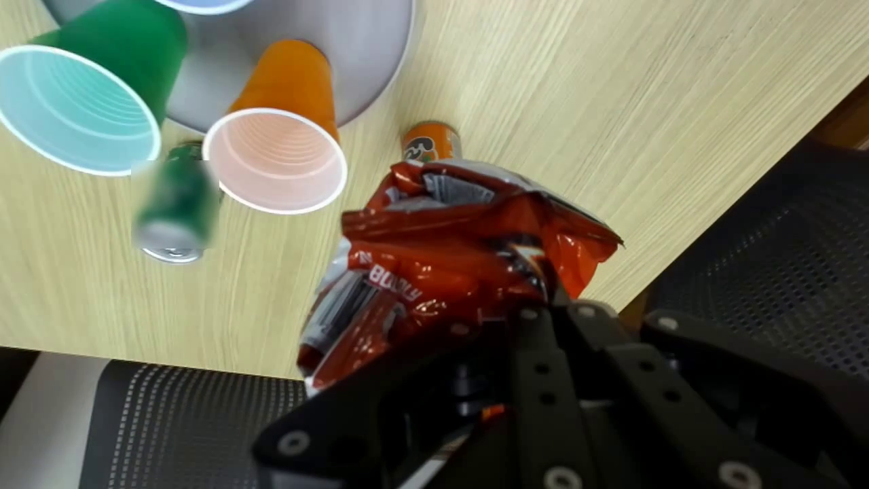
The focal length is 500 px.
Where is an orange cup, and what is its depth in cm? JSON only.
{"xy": [273, 153], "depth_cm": 36.8}
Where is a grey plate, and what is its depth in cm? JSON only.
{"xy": [357, 31], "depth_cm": 39.4}
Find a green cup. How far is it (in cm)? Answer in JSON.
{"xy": [100, 106], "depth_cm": 34.2}
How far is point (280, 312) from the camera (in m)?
0.674
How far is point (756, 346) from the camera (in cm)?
10.9
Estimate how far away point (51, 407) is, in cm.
101.5
